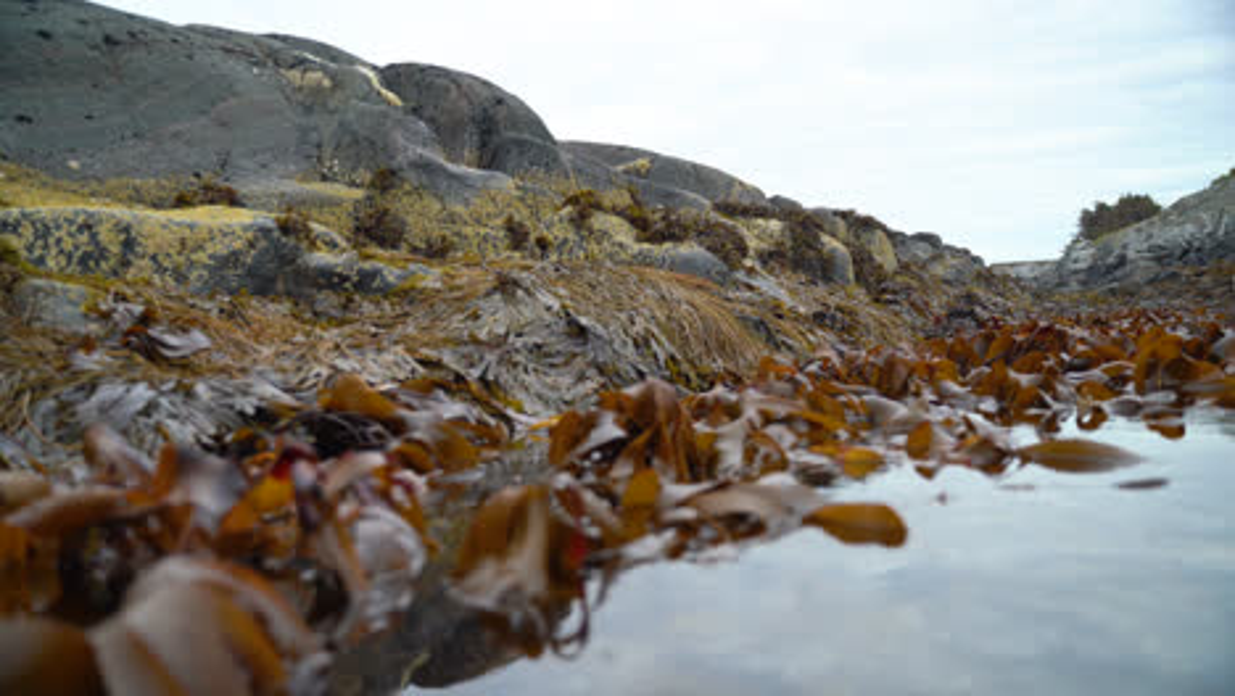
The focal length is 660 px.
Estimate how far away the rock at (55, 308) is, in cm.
213.3
